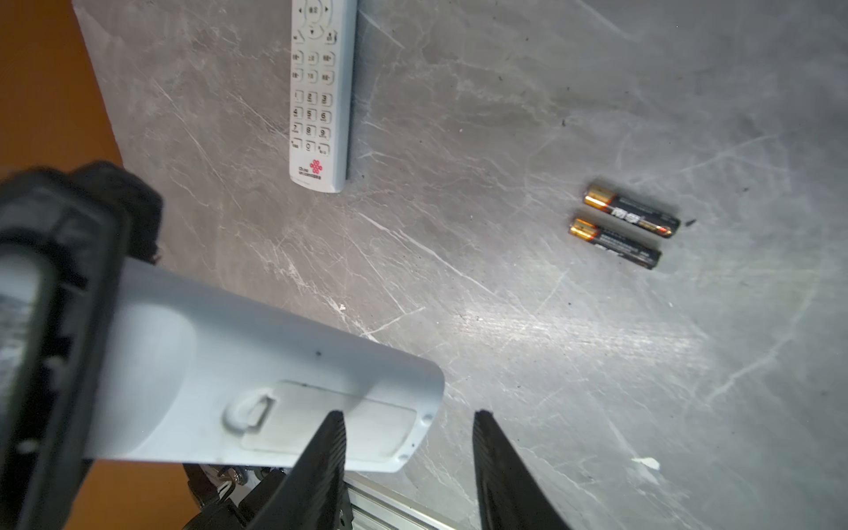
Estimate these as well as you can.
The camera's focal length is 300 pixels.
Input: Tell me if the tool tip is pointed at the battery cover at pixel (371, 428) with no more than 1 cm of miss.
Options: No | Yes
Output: No
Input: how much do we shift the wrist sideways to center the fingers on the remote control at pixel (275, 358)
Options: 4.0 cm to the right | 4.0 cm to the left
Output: 4.0 cm to the left
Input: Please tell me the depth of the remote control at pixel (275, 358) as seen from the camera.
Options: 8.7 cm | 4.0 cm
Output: 8.7 cm
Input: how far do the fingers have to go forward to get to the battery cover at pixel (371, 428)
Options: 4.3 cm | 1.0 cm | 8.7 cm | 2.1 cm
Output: 1.0 cm
